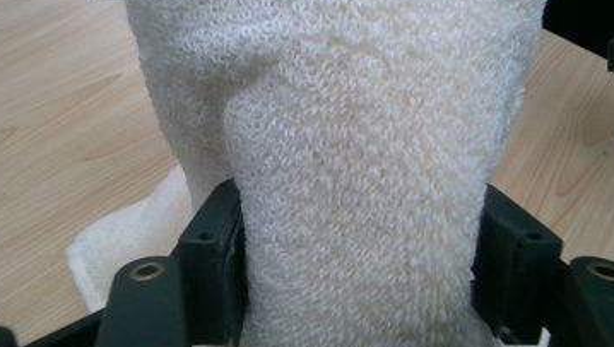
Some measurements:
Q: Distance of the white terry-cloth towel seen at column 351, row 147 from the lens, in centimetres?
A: Looks like 7.0 cm.
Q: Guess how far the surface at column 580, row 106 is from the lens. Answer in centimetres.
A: Approximately 28.4 cm.
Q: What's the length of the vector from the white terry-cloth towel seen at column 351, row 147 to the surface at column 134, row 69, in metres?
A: Estimated: 0.244 m.
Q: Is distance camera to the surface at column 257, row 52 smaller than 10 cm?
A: yes
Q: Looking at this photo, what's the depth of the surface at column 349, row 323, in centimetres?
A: Close to 7.3 cm.
